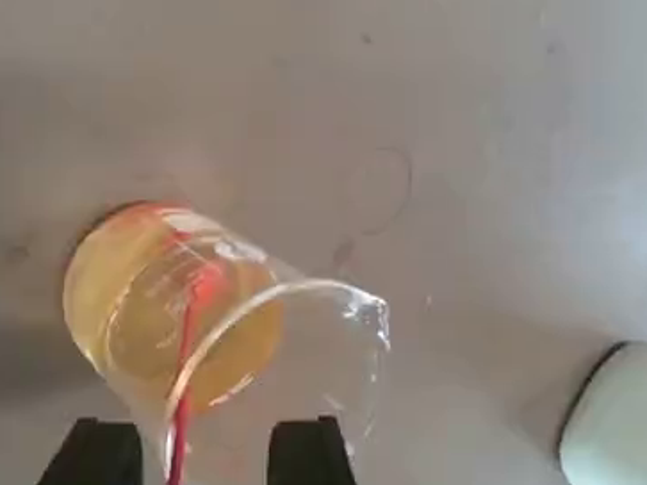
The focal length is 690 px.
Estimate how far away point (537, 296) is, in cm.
41.9
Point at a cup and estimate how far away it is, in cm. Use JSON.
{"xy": [179, 348], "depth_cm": 19.2}
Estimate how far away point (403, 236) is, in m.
0.339
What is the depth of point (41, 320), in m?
0.252
